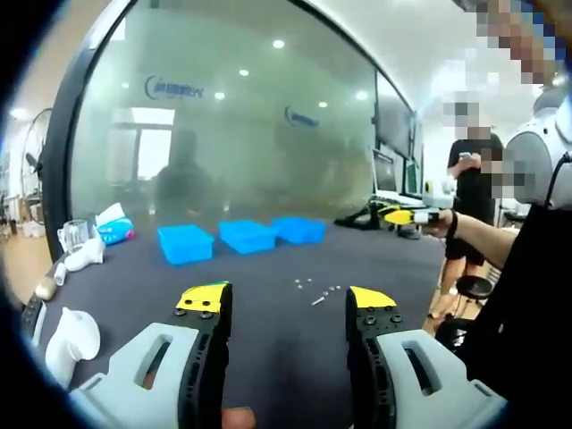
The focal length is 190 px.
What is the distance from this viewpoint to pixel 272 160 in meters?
0.828

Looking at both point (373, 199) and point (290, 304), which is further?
point (373, 199)

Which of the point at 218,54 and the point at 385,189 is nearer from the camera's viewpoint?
the point at 218,54

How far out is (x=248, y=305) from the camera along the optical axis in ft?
0.860

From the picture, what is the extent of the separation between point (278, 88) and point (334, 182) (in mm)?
633

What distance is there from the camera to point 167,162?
54.4 cm

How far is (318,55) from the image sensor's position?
3.010ft

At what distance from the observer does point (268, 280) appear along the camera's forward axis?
351 millimetres

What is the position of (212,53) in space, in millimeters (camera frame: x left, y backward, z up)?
(334, -543, 645)

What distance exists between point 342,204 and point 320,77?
829 millimetres

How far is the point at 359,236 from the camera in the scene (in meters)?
0.704

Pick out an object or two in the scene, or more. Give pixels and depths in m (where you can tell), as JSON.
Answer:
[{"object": "dark grey bench", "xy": [269, 312], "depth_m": 0.250}, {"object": "frosted glass wall", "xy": [231, 124]}, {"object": "clear cup", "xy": [76, 237]}]

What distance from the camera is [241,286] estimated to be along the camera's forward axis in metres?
0.316

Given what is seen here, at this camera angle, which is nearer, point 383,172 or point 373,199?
point 373,199

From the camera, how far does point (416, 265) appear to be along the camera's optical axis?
408 millimetres

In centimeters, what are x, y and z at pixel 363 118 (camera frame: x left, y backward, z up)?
(-55.0, -128.2, 68.9)

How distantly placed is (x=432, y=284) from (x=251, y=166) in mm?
743

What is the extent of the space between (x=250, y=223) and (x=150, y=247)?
1.103 ft
